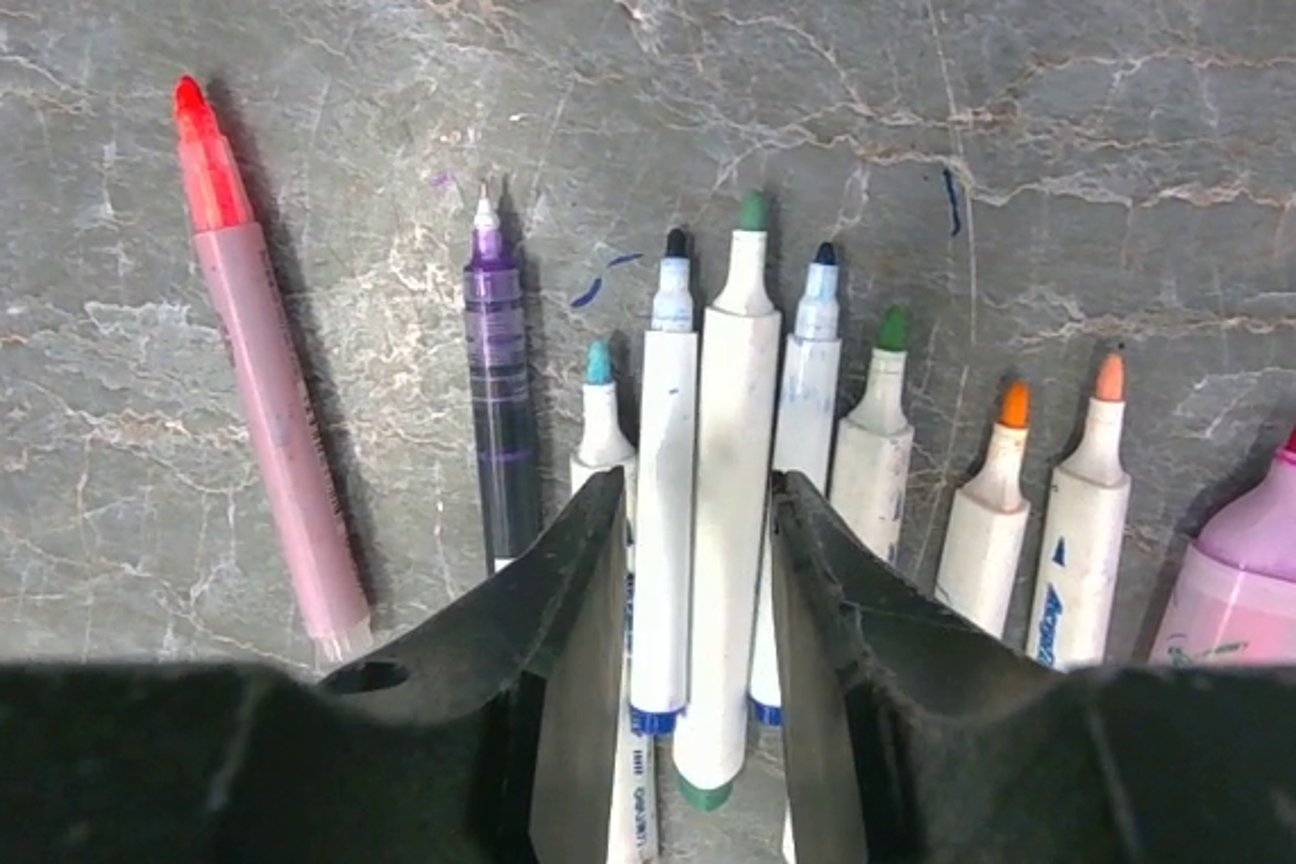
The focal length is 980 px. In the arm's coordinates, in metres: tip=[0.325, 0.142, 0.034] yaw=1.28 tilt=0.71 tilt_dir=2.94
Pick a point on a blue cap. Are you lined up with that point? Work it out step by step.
Blue cap: at (652, 722)
Going straight down, the gripper lands at: (711, 450)
Error right in the image ≈ -0.010 m
Error up in the image ≈ -0.048 m
Image right, in the arm's axes = (cos(yaw), sin(yaw)) = (cos(1.28), sin(1.28)) = (0.287, 0.958)
Image up, in the arm's axes = (-sin(yaw), cos(yaw)) = (-0.958, 0.287)
Move = error right × image right + error up × image up = -0.010 × (0.287, 0.958) + (-0.048) × (-0.958, 0.287) = (0.043, -0.023) m
New position = tip + move = (0.325, 0.142) + (0.043, -0.023) = (0.368, 0.119) m
Length of the move = √(0.043² + (-0.023)²) = 0.049 m
Lined up (within 0.02 m)? 0.049 ≥ 0.02, so no
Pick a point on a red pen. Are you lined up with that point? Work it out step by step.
Red pen: at (230, 246)
Going straight down, the gripper lands at: (711, 450)
Error right in the image ≈ -0.081 m
Error up in the image ≈ 0.035 m
Image right, in the arm's axes = (cos(yaw), sin(yaw)) = (cos(1.28), sin(1.28)) = (0.287, 0.958)
Image up, in the arm's axes = (-sin(yaw), cos(yaw)) = (-0.958, 0.287)
Move = error right × image right + error up × image up = -0.081 × (0.287, 0.958) + 0.035 × (-0.958, 0.287) = (-0.057, -0.068) m
New position = tip + move = (0.325, 0.142) + (-0.057, -0.068) = (0.268, 0.074) m
Length of the move = √((-0.057)² + (-0.068)²) = 0.089 m
Lined up (within 0.02 m)? 0.089 ≥ 0.02, so no
